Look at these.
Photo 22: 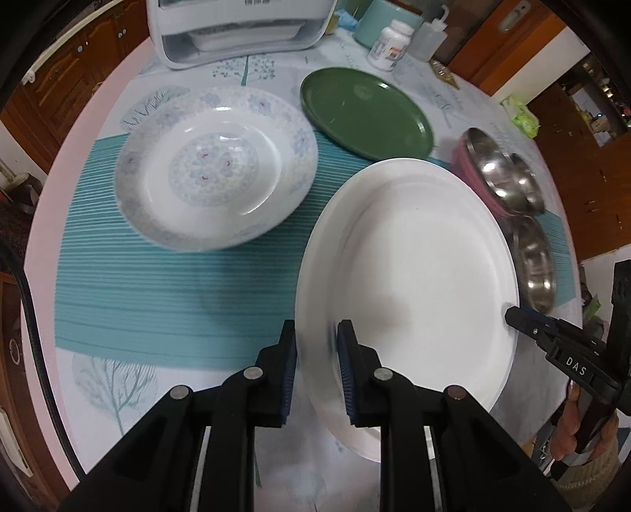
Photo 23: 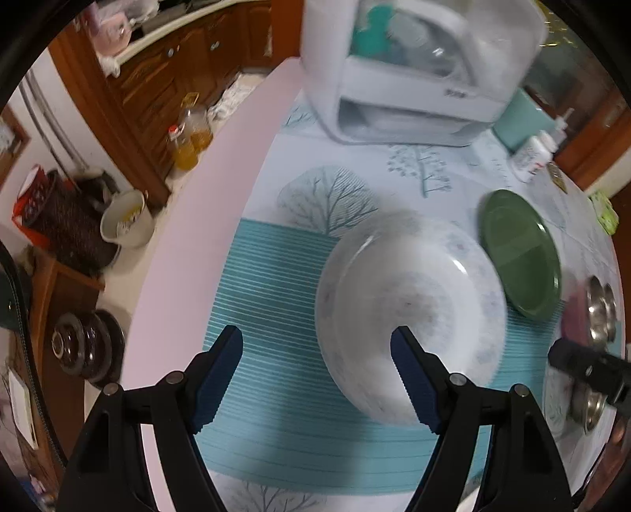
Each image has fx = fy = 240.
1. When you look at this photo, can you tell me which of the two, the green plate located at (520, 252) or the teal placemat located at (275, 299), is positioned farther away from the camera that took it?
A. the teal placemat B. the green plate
B.
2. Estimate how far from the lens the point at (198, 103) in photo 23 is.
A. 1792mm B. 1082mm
B.
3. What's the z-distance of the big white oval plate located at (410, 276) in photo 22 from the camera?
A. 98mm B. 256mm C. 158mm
C.
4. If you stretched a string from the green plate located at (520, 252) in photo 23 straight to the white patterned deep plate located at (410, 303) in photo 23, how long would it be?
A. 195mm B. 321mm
A.
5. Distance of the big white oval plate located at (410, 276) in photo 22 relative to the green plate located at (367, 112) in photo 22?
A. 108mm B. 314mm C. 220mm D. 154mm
C.
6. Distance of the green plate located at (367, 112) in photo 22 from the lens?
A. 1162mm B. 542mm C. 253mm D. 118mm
C.
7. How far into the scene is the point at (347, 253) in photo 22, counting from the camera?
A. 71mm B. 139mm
B.
